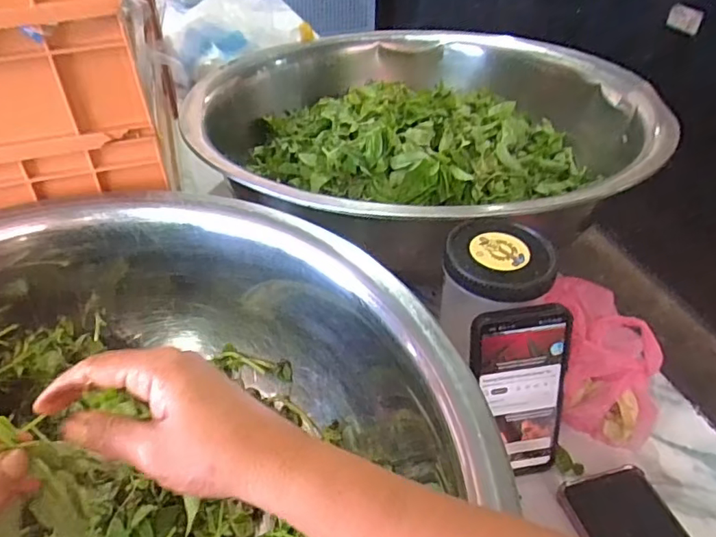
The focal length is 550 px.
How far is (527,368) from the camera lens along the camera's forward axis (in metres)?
0.47

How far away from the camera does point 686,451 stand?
1.781 feet

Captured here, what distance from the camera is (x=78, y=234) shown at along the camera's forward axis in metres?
0.50

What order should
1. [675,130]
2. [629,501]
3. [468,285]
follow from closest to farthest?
1. [468,285]
2. [629,501]
3. [675,130]

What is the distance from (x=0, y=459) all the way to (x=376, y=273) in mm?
298

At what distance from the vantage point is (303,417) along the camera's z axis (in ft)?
1.74

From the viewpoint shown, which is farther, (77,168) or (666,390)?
(666,390)

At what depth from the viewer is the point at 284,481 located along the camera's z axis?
0.844 feet

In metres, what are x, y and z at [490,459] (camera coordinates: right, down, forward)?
(0.082, 0.120, 0.351)

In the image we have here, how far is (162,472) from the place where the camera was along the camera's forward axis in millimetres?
256

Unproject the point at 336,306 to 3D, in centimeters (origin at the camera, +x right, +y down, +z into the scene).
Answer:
(-2.0, 3.3, 47.8)

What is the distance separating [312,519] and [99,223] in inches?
14.66

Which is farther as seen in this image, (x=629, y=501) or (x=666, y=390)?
(x=666, y=390)

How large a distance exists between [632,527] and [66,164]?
2.050 ft

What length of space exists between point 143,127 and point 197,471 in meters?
0.38

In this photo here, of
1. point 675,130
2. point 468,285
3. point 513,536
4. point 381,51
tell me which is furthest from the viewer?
point 381,51

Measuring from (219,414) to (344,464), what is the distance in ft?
0.22

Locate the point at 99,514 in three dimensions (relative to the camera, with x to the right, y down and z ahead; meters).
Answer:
(-0.194, 0.185, 0.399)

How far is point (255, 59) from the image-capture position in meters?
0.86

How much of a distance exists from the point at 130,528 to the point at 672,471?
0.47 meters

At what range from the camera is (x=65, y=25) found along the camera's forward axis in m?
0.45

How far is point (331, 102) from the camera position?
76.0cm
